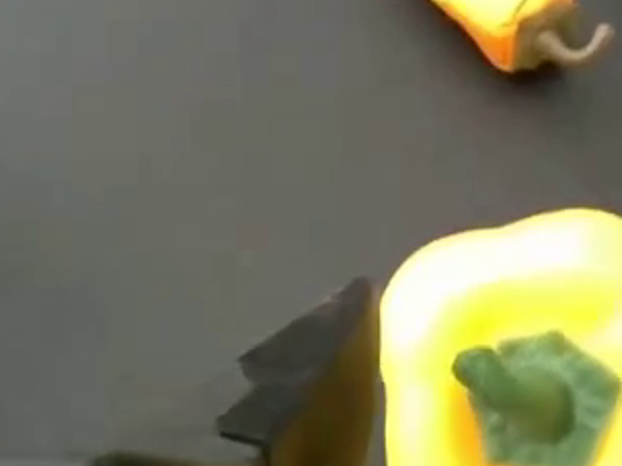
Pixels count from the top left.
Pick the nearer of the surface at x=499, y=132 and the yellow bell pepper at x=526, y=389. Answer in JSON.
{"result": "yellow bell pepper at x=526, y=389"}
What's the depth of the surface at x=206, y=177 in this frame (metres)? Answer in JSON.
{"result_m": 0.236}
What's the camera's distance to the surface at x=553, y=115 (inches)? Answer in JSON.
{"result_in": 8.2}
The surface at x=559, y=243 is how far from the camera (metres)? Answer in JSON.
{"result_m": 0.128}
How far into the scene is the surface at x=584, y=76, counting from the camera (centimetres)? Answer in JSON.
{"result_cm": 20.9}
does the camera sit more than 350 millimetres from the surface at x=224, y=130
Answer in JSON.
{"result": false}
